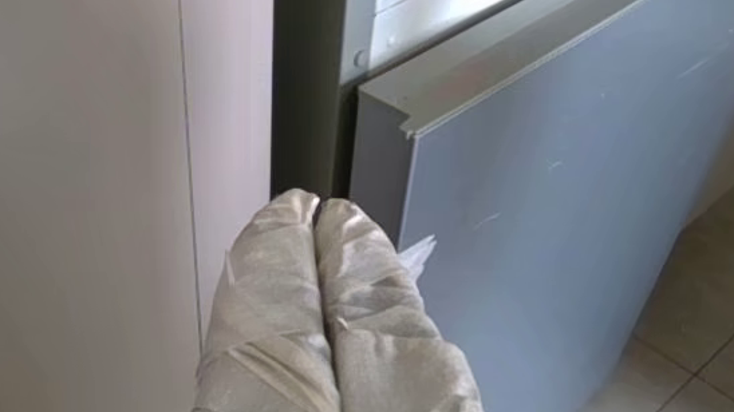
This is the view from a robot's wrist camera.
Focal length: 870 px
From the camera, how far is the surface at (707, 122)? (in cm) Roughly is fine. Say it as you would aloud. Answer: ninety-nine centimetres
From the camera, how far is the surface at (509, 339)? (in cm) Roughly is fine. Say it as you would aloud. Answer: eighty-eight centimetres
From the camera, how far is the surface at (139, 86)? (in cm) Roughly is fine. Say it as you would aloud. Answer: forty-six centimetres
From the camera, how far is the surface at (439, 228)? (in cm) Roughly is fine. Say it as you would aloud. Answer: sixty-two centimetres
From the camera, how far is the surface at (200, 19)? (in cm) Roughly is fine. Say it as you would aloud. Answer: forty-seven centimetres
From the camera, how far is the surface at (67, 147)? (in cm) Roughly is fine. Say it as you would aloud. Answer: forty-four centimetres
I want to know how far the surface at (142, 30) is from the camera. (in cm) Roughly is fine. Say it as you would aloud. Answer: forty-four centimetres
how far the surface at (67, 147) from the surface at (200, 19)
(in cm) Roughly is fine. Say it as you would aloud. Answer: ten centimetres
